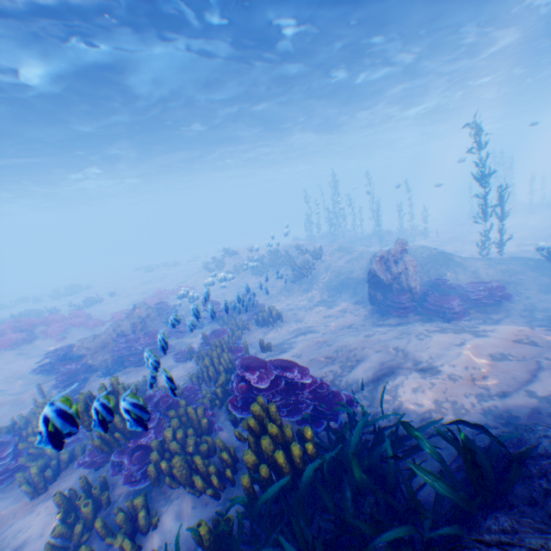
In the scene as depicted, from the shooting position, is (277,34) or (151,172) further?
(151,172)

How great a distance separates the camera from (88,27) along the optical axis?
32.9 feet

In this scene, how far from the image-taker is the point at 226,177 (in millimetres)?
51719

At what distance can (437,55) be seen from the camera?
1734 centimetres

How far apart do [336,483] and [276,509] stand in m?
0.99

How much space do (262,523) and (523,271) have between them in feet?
43.9

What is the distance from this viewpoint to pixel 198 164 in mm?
35719

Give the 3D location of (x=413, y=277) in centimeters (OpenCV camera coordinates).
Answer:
(562, 9, 1121)

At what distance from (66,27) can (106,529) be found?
48.7 ft

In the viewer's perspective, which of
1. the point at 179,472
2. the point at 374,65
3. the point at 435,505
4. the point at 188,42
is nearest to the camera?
the point at 435,505

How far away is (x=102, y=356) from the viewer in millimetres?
11656

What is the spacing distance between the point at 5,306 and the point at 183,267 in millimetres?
19245

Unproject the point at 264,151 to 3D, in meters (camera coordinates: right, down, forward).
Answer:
(-1.40, -16.02, 35.72)

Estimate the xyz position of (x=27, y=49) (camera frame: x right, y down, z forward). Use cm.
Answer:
(-950, -868, 1058)

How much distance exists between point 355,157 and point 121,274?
47.7 meters

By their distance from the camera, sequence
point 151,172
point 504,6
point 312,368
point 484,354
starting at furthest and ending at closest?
point 151,172 > point 504,6 > point 312,368 > point 484,354

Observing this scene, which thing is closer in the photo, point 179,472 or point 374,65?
point 179,472

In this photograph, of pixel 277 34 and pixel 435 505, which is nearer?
pixel 435 505

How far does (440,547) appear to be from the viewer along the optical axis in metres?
2.85

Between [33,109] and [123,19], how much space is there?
30.3 ft

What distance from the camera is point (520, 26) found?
1559 cm

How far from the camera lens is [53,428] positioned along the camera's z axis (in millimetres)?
2783

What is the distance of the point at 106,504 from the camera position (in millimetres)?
5195
